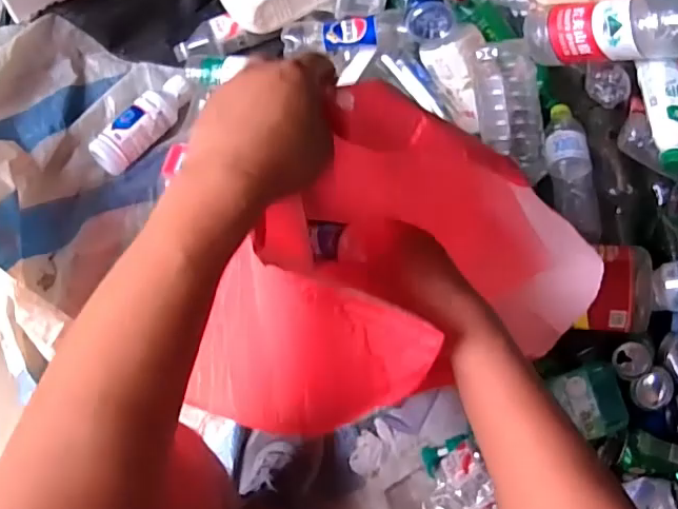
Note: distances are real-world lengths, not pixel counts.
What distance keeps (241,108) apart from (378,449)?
608 mm

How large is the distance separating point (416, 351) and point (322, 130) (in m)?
0.156

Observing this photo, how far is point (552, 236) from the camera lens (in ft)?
1.925

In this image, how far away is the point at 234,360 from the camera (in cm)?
65.8

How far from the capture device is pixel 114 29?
1072 mm

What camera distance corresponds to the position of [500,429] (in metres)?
0.406

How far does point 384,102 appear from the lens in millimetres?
431

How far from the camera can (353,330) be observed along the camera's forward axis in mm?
441

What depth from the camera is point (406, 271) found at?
0.477m

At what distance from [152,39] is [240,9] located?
0.216m

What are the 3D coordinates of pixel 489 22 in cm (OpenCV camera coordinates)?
(22.4, -35.9, 92.5)

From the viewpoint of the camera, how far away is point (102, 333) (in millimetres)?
311

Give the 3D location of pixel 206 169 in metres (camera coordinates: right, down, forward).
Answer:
(-0.072, -0.048, 0.352)

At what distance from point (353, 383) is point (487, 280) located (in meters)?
0.256

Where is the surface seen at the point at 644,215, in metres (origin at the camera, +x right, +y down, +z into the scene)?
(0.444, -0.070, 0.876)

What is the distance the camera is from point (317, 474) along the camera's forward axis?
842 millimetres
